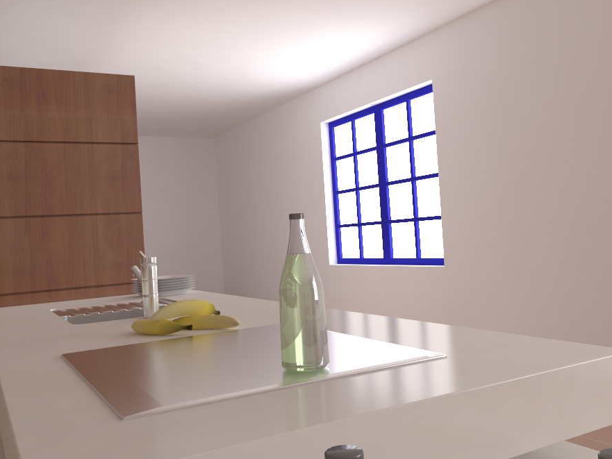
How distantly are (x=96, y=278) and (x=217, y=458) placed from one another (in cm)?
305

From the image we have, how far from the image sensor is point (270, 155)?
7.23 meters

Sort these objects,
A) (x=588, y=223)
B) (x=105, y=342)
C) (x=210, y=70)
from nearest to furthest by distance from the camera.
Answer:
(x=105, y=342) → (x=588, y=223) → (x=210, y=70)

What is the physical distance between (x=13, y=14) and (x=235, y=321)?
11.0 ft

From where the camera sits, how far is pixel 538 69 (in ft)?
12.5

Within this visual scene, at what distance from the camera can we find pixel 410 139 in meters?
5.09

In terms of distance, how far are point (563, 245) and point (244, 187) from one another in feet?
16.1

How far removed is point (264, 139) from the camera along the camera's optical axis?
7.36 m

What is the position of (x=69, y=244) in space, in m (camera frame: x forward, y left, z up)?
(3.39, 1.29, -0.08)

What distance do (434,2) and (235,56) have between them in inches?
67.3

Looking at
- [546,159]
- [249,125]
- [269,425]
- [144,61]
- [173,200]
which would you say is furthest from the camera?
[173,200]

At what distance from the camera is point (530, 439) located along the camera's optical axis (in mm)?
802

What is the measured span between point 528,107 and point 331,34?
5.13 feet

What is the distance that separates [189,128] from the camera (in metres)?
7.96

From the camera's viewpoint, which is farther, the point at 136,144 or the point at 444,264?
the point at 444,264

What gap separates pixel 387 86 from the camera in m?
5.17

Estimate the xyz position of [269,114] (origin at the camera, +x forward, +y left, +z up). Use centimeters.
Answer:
(721, 43, 135)

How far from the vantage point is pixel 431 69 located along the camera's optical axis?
184 inches

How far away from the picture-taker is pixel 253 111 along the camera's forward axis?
716cm

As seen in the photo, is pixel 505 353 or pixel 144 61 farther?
pixel 144 61

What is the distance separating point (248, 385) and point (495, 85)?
147 inches

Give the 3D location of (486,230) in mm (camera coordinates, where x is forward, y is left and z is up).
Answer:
(4253, -1255, -5)

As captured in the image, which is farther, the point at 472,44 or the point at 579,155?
the point at 472,44
